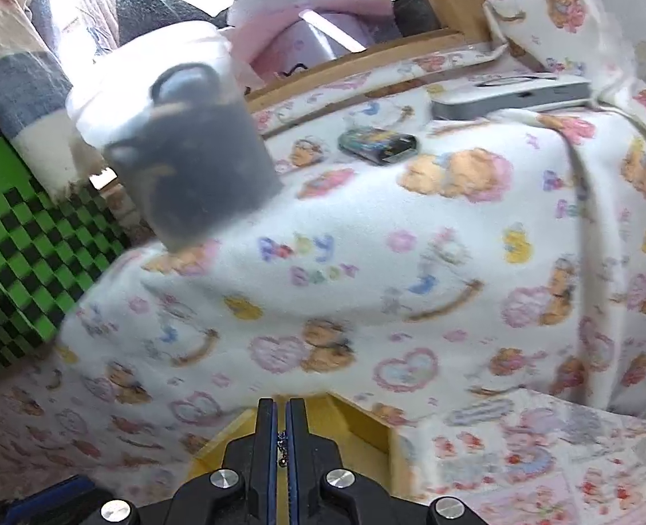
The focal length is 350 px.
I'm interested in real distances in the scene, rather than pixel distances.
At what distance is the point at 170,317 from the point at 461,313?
0.147 meters

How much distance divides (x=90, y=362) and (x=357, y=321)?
0.552 feet

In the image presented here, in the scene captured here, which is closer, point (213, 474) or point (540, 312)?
point (213, 474)

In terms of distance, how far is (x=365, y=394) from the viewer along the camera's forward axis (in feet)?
0.626

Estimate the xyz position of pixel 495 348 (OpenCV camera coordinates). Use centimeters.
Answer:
(9.6, 4.3, 17.3)

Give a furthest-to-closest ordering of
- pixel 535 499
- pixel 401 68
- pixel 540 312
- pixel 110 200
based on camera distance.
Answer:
pixel 110 200 → pixel 401 68 → pixel 540 312 → pixel 535 499

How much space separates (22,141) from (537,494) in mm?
355

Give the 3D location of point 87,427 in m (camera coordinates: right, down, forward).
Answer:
(-0.192, 0.130, 0.217)

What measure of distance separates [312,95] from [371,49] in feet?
0.280

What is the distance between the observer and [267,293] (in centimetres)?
15.7

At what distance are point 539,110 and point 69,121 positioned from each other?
10.73 inches

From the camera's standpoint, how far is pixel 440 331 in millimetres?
168

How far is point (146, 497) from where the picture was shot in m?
0.197

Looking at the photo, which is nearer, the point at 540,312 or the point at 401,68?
the point at 540,312

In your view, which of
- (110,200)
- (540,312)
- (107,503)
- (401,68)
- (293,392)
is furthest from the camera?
(110,200)

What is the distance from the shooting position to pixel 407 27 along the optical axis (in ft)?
0.967

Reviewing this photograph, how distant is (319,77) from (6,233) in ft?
0.823

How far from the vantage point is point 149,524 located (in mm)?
55

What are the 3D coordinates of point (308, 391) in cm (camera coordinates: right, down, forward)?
(-0.7, 7.3, 19.0)

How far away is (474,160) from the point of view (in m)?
0.132

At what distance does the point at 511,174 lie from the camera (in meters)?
0.132

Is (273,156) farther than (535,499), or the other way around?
(273,156)

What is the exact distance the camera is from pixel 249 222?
0.160m
